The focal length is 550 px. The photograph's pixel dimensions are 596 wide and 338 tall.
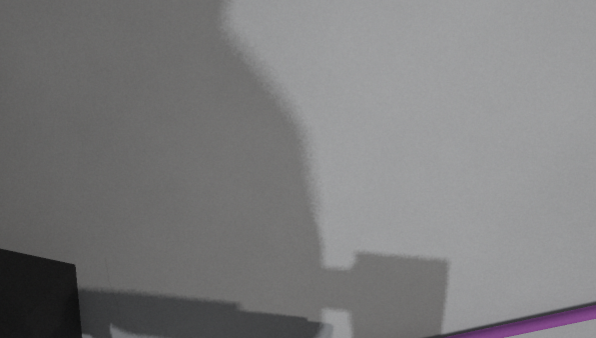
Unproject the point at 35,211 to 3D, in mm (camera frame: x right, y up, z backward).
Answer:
(-76, -12, -165)

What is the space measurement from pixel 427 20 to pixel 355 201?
0.049 m

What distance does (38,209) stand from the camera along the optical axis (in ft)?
0.539

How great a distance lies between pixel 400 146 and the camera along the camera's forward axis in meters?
0.134

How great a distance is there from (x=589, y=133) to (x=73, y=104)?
0.419ft

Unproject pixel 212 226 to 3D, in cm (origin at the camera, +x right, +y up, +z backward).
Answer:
(-2.4, -1.6, -15.5)

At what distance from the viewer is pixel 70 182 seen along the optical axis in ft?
0.517

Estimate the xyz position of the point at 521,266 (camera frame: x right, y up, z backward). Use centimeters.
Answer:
(5.9, -2.6, -14.2)

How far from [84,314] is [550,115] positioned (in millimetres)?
151

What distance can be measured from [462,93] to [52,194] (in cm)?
11.6

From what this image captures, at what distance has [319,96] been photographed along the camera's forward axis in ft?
0.433

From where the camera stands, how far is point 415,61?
0.406 ft

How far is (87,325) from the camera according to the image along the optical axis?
18.3cm

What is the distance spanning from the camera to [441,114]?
0.128m

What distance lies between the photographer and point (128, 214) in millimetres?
159

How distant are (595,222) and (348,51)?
0.244 feet

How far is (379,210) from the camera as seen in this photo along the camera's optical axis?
0.143 m
